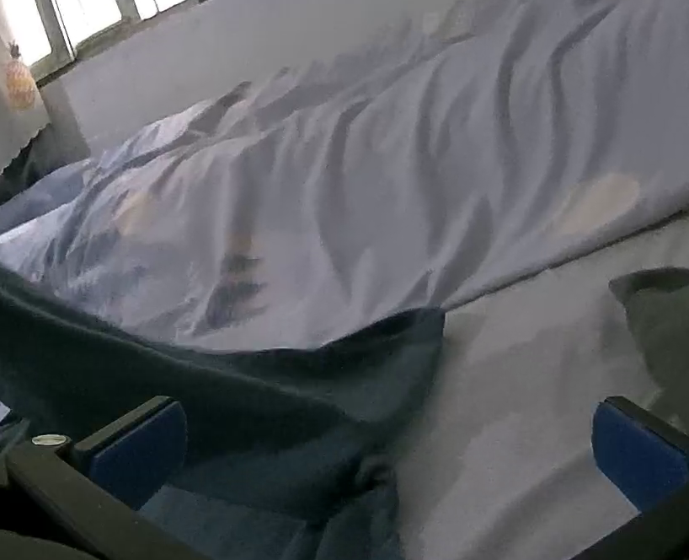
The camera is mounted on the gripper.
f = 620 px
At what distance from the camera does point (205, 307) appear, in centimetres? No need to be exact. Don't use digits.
seventy-seven centimetres
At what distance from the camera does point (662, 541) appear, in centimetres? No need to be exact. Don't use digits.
six centimetres
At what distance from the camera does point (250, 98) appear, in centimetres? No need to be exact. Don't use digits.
one hundred fourteen centimetres
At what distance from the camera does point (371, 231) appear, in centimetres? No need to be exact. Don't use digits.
seventy-five centimetres
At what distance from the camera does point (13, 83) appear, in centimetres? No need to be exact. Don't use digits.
one hundred thirty centimetres
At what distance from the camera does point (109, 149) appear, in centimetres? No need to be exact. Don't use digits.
one hundred thirty-five centimetres
